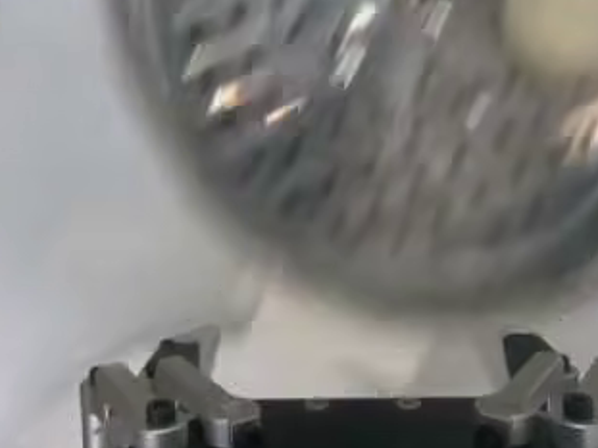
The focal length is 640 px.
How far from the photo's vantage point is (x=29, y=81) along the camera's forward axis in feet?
1.465

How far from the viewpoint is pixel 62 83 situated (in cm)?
44.8

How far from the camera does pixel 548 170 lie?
33.9 centimetres

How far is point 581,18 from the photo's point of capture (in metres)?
0.296

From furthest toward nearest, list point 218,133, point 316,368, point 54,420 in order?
1. point 54,420
2. point 218,133
3. point 316,368

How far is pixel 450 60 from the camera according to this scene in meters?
0.332

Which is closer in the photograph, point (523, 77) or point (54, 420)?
point (523, 77)

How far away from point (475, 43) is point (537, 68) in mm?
35

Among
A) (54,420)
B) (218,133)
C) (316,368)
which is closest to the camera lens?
(316,368)

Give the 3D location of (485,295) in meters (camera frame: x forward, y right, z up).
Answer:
(0.309, 0.091, -0.035)

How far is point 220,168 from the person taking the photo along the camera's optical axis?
319mm

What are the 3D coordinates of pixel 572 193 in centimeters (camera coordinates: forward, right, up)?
(33.3, 14.6, 1.6)

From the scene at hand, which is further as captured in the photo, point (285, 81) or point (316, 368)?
point (285, 81)

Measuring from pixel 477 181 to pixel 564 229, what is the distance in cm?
5.2

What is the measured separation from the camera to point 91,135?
0.453 metres

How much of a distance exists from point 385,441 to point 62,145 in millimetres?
370

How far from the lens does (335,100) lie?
325 millimetres

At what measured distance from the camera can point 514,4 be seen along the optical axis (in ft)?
1.026

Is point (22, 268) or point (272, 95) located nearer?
point (272, 95)

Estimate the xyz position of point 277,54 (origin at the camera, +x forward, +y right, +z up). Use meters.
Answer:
(0.319, -0.011, 0.086)

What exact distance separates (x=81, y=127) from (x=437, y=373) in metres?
0.321

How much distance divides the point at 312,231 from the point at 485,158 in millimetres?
102

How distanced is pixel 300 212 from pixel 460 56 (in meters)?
0.119
